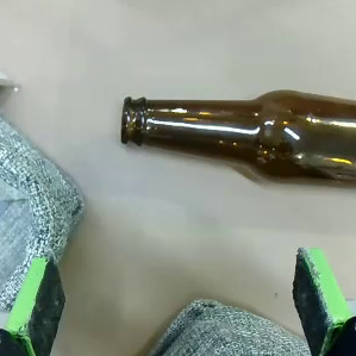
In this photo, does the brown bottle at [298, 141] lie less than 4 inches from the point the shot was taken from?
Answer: no
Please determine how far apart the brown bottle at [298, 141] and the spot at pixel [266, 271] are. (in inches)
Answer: 3.5 inches
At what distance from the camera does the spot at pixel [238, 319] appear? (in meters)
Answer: 0.245 meters
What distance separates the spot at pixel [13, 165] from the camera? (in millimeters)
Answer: 153 millimeters
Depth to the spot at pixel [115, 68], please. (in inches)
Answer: 10.2 inches
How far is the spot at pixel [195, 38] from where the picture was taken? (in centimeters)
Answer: 26.8 centimeters
